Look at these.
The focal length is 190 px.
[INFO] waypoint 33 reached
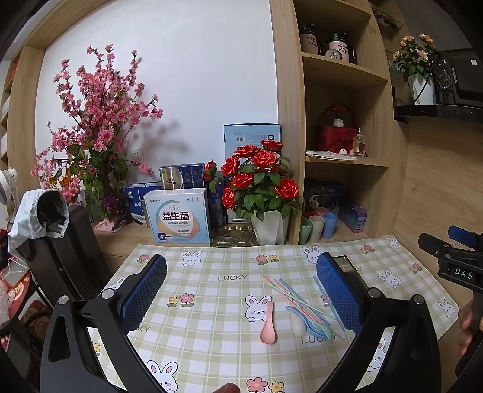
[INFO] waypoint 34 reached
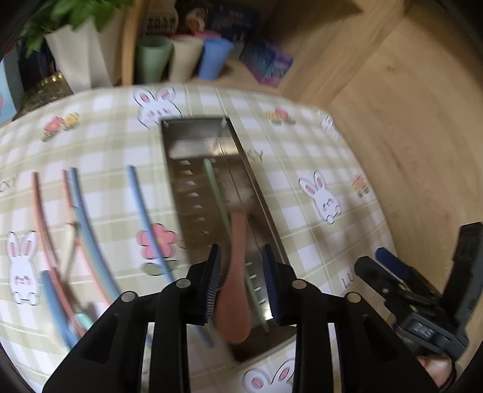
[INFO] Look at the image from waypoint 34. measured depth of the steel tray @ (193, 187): 220 millimeters.
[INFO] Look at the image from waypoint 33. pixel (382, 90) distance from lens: 513 millimeters.
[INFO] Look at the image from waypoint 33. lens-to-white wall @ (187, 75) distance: 794 millimeters.
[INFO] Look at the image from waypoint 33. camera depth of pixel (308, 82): 746 millimeters.
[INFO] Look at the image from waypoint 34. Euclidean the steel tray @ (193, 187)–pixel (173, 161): 46 millimeters.
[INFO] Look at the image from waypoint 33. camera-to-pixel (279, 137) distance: 835 millimeters.
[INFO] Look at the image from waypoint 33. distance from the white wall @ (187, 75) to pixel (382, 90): 951 millimeters.
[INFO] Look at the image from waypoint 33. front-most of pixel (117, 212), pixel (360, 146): Pixel (360, 146).
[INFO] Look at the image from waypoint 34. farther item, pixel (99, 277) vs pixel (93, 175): Pixel (93, 175).
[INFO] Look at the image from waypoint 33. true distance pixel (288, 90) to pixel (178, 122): 584 millimeters.
